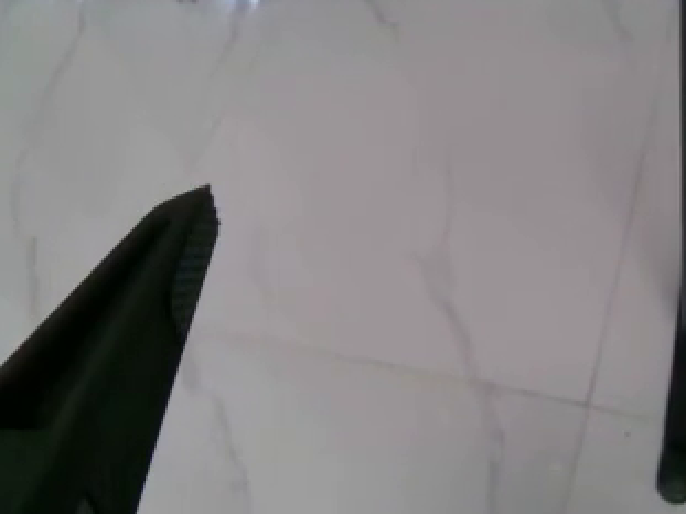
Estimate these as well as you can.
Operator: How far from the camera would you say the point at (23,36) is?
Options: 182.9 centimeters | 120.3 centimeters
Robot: 182.9 centimeters
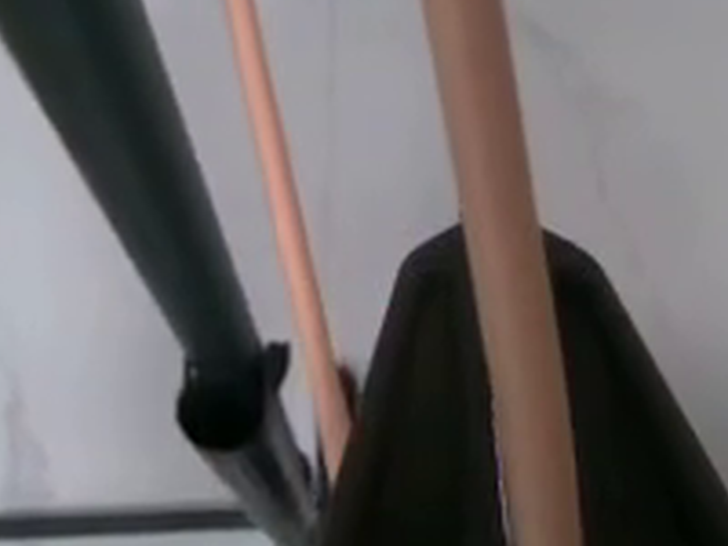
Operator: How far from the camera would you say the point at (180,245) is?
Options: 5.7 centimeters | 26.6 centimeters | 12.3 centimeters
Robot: 26.6 centimeters
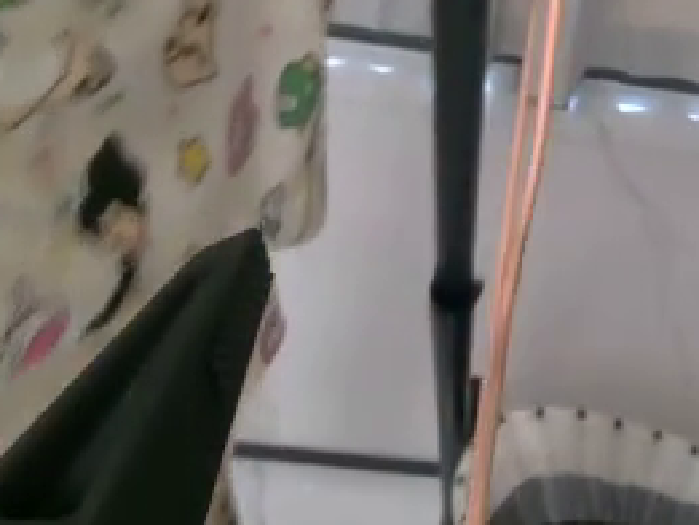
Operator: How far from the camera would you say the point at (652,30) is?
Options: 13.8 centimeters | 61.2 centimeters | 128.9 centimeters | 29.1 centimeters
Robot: 128.9 centimeters
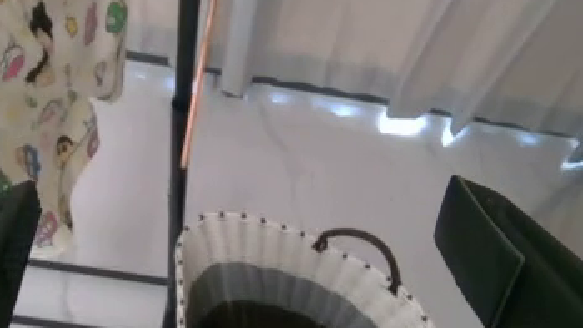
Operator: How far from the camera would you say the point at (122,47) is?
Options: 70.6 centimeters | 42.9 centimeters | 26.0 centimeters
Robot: 70.6 centimeters
